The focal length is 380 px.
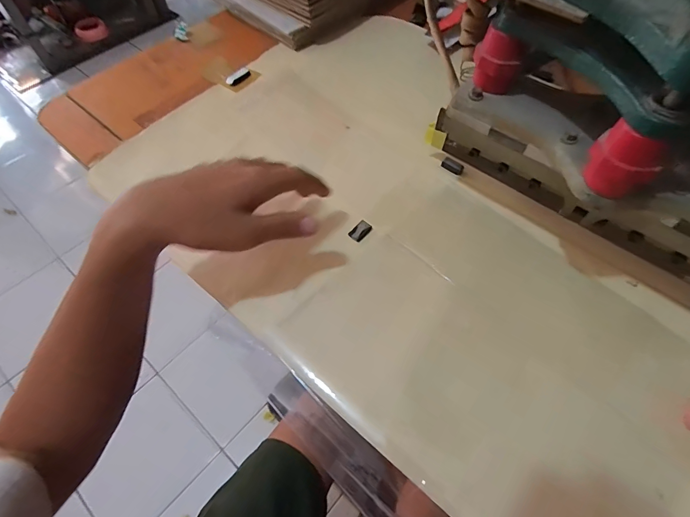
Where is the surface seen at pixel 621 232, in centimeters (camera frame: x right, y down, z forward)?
(22.2, -2.1, 30.6)

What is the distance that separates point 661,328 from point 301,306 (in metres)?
0.31

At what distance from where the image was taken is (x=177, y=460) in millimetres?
1035

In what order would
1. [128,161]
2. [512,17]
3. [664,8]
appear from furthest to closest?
[128,161]
[512,17]
[664,8]

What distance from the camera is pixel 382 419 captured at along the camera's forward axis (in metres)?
0.35

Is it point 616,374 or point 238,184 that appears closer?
point 238,184

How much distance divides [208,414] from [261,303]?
2.877 ft

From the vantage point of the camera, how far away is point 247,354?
3.565 ft

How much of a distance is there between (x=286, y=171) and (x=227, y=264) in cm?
10.8

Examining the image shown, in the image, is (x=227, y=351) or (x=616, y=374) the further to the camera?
(x=227, y=351)

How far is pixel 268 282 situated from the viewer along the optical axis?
1.165ft

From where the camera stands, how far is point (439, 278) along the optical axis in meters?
0.38

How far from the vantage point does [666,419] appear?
290mm

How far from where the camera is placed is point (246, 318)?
34.3 centimetres

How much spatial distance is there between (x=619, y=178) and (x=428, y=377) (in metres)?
0.23

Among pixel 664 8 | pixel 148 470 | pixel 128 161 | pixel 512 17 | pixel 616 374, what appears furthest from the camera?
pixel 148 470

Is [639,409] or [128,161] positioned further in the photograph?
[128,161]

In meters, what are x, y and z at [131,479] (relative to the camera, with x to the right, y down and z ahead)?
(-0.547, 0.565, 0.977)

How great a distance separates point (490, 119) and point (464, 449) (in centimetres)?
27.8

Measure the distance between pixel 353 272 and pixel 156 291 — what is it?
2.232 feet

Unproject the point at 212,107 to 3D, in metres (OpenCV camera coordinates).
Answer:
(-0.167, -0.190, 0.481)

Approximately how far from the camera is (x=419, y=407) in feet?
1.16

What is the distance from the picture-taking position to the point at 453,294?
14.62 inches
